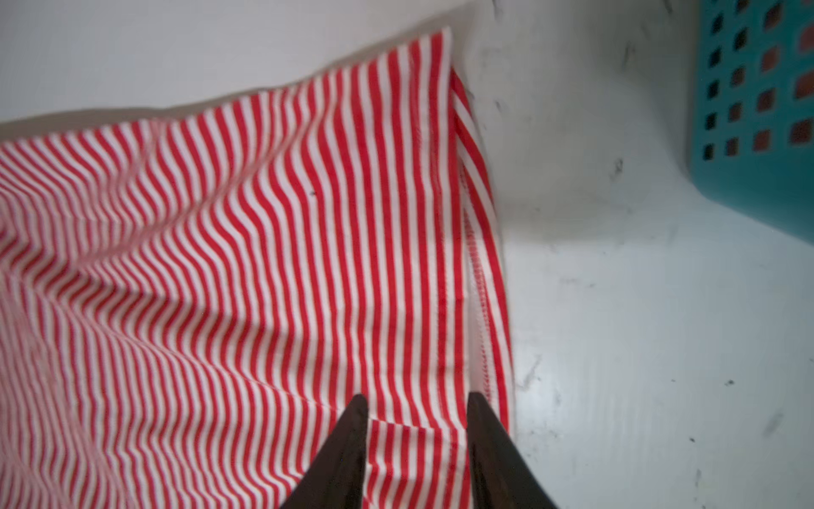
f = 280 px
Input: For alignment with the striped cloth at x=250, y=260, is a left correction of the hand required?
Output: yes
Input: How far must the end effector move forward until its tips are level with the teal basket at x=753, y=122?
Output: 0.031 m
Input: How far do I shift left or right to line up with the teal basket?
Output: right: 0.105 m
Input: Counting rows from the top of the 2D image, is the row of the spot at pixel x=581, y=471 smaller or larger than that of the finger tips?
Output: larger
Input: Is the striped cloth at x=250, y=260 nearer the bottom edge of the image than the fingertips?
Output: no
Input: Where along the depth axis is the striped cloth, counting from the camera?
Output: 0.169 m
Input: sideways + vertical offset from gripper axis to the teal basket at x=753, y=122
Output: right: 0.105 m, then up: 0.080 m
